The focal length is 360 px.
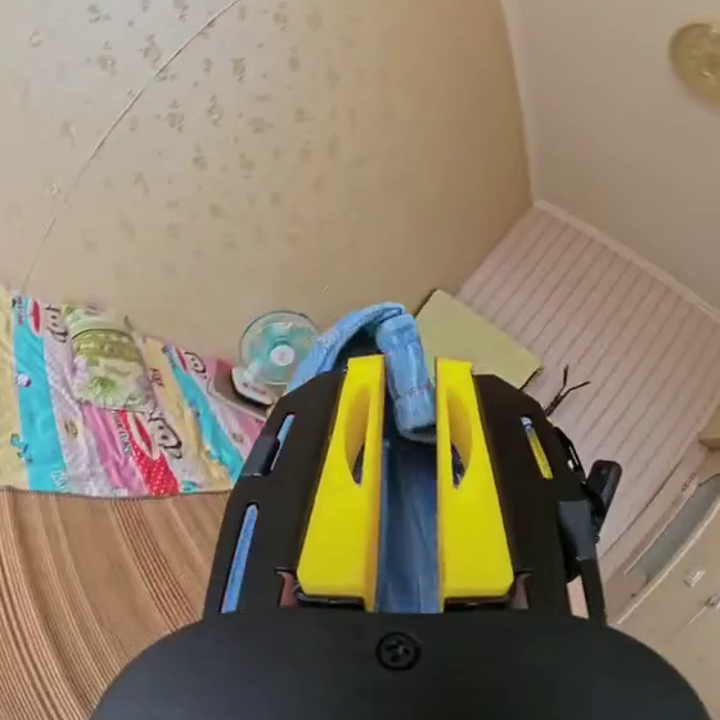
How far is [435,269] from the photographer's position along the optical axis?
263.2 cm

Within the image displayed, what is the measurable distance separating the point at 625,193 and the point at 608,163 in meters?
0.271

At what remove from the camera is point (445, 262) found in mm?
2673

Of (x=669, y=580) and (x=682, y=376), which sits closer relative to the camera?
(x=669, y=580)

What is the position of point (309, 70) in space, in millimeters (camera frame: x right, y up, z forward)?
(-253, 1192, 1230)

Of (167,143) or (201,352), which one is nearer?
(167,143)

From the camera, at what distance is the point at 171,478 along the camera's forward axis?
37.87 inches

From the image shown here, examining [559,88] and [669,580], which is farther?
[559,88]

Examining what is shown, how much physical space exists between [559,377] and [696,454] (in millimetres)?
1245

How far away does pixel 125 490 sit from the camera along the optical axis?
79.8 centimetres

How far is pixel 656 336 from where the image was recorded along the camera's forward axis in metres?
2.226

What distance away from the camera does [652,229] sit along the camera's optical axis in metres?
2.058

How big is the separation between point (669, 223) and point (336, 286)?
239.4 cm

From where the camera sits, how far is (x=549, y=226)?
2.823 meters

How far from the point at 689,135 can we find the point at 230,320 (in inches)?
107.13

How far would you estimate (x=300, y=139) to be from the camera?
4.663ft

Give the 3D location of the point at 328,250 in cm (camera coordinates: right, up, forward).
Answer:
(-17.7, 58.7, 190.7)

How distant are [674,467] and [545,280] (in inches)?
72.02

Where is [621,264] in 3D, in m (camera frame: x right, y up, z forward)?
(2.173, 0.838, 2.477)

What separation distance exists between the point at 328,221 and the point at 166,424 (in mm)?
1228

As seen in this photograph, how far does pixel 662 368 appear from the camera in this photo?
215.2 cm
